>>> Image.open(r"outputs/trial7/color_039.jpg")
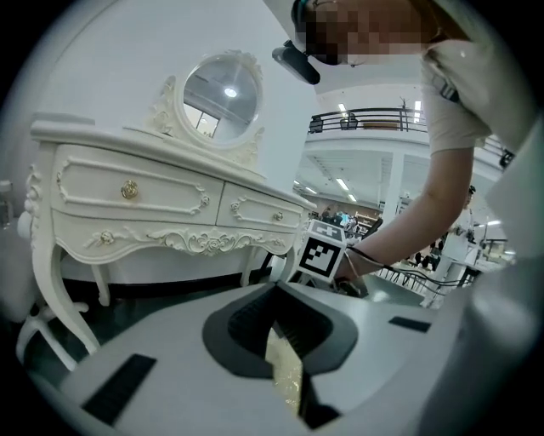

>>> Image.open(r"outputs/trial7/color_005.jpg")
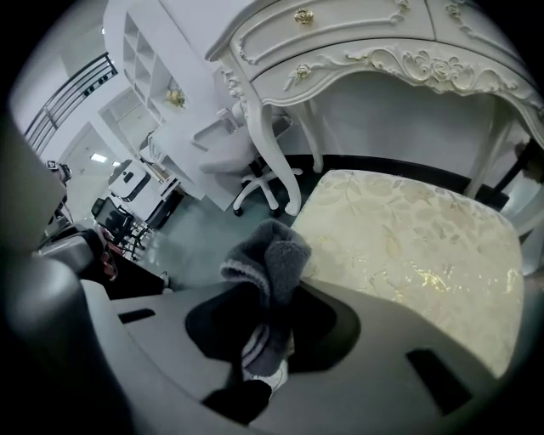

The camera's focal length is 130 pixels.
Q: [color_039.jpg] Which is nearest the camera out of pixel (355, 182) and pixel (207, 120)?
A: Pixel (207, 120)
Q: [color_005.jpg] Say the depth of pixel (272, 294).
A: ~8.5 centimetres
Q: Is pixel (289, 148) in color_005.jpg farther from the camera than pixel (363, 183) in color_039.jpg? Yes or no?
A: No
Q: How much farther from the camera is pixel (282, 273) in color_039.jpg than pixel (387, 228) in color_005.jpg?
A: 60.5 centimetres
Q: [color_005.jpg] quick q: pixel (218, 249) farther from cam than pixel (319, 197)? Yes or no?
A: Yes
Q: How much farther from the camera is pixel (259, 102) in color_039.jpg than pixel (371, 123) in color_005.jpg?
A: 23.4 centimetres
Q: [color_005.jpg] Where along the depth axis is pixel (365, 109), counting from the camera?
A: ~41.8 centimetres
